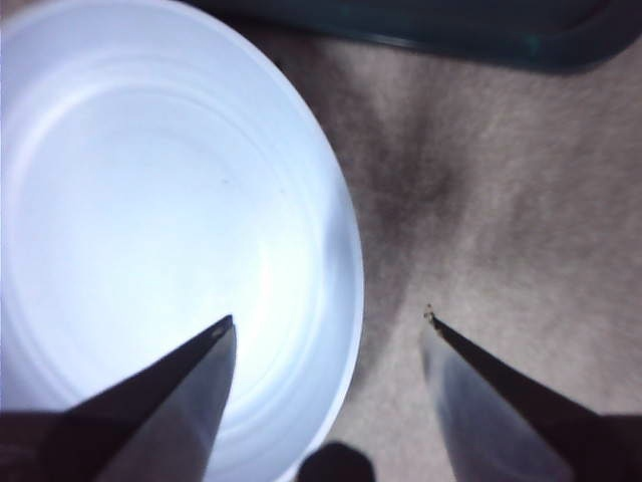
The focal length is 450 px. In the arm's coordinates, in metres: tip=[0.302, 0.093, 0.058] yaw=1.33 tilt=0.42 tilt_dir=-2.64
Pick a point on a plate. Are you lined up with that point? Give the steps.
Plate: pixel (177, 198)
Where the gripper would land: (354, 325)
Gap right in the picture ≈ -0.078 m
Gap up in the picture ≈ 0.042 m
Picture right, in the arm's axes = (cos(yaw), sin(yaw)) = (cos(1.33), sin(1.33)) = (0.238, 0.971)
Picture up, in the arm's axes = (-sin(yaw), cos(yaw)) = (-0.971, 0.238)
Move = gap right × picture right + gap up × picture up = -0.078 × (0.238, 0.971) + 0.042 × (-0.971, 0.238) = (-0.059, -0.066) m
Target = tip + move = (0.302, 0.093) + (-0.059, -0.066) = (0.243, 0.027) m
Distance to move = √((-0.059)² + (-0.066)²) = 0.089 m
Lined up (within 0.02 m)? 0.089 ≥ 0.02, so no
